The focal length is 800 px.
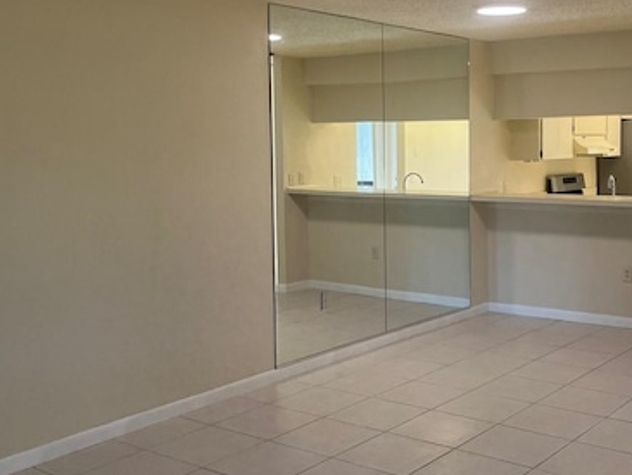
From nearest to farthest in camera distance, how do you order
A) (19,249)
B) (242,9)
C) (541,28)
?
(19,249) < (242,9) < (541,28)

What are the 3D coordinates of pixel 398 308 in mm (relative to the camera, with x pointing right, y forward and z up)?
(585, 5696, -500)

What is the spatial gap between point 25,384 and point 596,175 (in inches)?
229

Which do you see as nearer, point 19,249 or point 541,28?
point 19,249

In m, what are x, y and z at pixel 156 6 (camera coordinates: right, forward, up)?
(-0.78, 3.97, 1.13)

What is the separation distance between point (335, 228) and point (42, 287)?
1.95 metres

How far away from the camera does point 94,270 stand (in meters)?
3.83

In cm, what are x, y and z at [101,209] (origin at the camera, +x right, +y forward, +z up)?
(-98, 383, 13)

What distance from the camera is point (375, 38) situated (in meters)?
5.24

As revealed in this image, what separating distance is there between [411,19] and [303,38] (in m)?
0.81

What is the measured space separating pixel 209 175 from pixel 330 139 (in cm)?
99

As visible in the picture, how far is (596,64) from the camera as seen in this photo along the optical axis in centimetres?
560

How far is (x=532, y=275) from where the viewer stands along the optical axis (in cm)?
622

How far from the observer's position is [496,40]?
6.08 metres

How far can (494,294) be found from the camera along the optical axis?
255 inches

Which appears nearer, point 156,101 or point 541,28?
point 156,101

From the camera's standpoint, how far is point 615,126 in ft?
23.6

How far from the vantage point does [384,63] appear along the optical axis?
5354 mm

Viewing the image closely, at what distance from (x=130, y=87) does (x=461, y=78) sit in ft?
9.57

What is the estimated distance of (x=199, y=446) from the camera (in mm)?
3823

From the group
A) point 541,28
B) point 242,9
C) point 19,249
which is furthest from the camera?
point 541,28

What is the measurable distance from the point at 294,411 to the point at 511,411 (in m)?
1.12

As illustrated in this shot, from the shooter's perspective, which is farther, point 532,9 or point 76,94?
point 532,9
